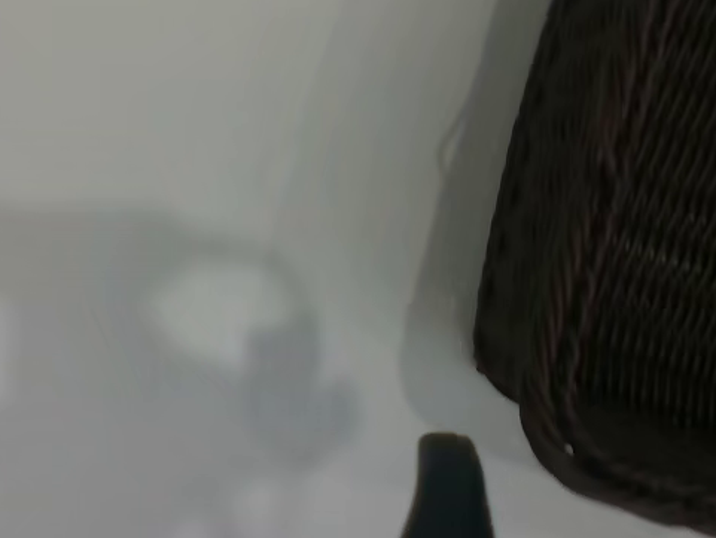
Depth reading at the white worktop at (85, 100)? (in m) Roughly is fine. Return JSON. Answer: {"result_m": 0.36}
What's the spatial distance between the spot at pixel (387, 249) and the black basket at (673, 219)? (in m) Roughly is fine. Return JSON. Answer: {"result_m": 0.13}
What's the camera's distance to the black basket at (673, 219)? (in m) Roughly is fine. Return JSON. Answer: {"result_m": 0.40}
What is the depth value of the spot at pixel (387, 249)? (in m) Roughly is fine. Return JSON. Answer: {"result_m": 0.39}
